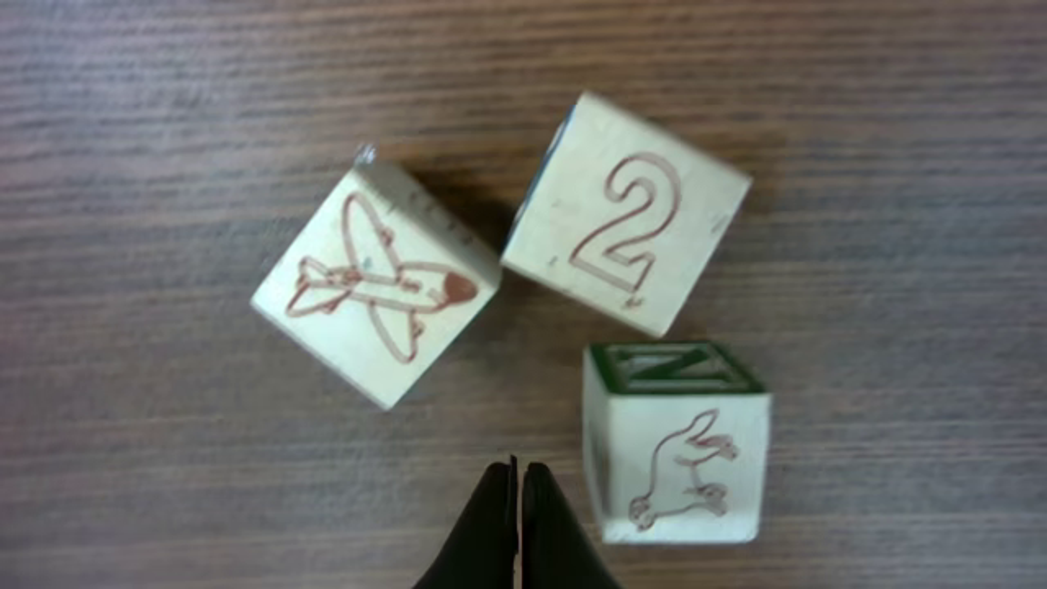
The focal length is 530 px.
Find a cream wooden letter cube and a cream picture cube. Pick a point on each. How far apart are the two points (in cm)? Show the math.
Cream wooden letter cube: pixel (633, 198), depth ≈ 8.3 cm
Cream picture cube: pixel (674, 401), depth ≈ 9.2 cm
Gap across the image ≈ 3.5 cm
Depth gap = 9.2 - 8.3 = 0.9 cm
Distance = √(gap across the image² + depth gap²) = √(3.5² + 0.9²) = 3.6 cm
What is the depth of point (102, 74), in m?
0.11
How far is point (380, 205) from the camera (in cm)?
8.3
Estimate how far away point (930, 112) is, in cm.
10.8
